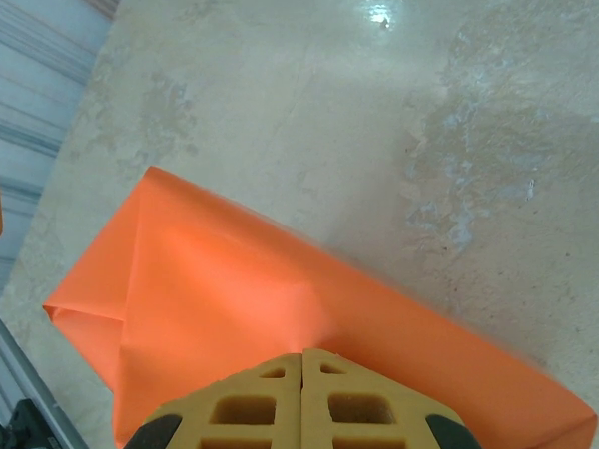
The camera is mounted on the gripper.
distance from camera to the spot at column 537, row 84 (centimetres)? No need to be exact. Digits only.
22
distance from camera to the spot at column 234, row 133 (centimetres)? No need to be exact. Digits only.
35
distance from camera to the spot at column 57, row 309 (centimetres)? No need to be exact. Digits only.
13
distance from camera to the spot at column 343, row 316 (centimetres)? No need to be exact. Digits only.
9
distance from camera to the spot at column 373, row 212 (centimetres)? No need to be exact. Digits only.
26
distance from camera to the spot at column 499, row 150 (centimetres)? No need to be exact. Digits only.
23
